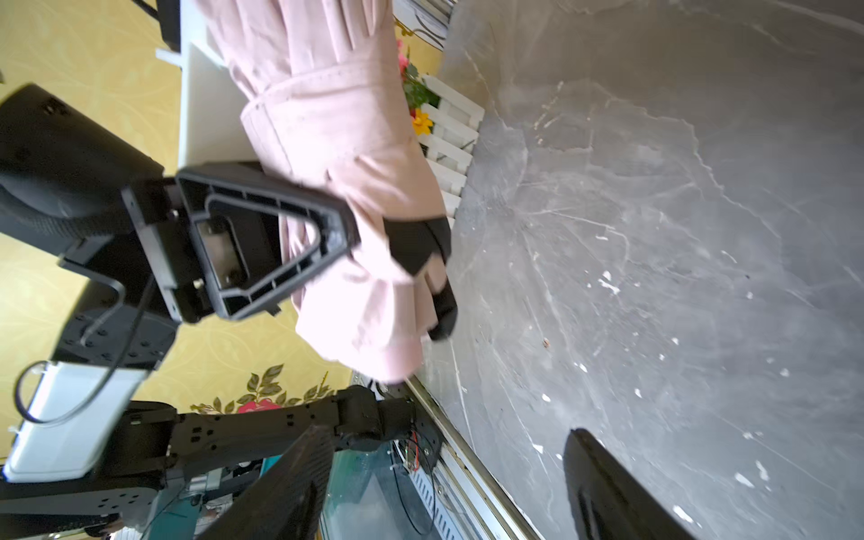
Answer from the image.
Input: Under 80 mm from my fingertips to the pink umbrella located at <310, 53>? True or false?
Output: False
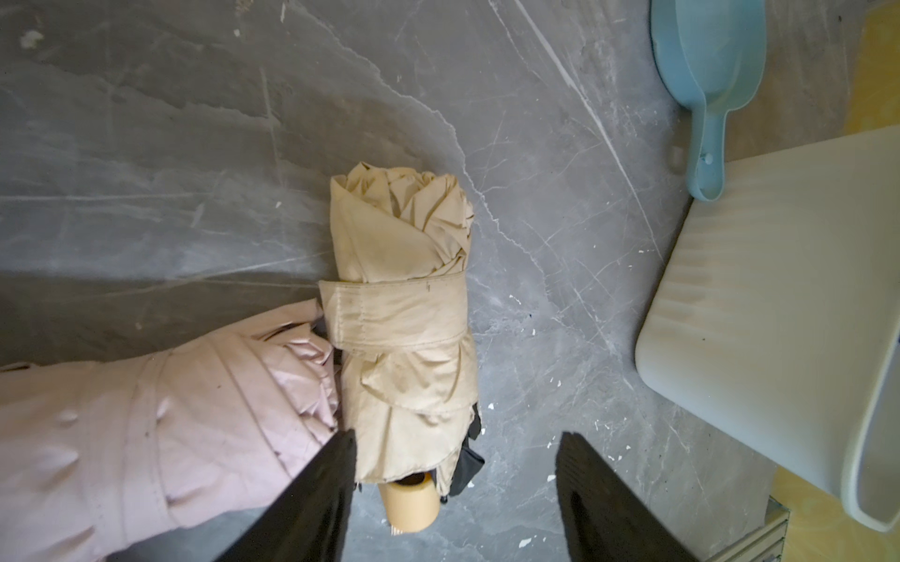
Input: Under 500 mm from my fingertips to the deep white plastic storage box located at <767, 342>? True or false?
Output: True
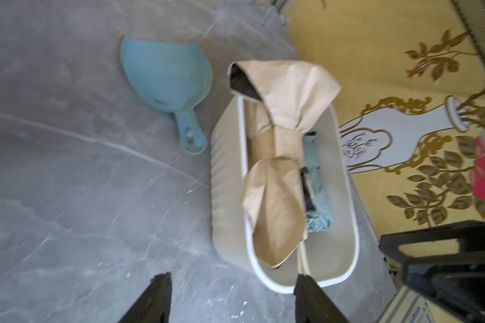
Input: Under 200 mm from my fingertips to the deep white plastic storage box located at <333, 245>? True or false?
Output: False
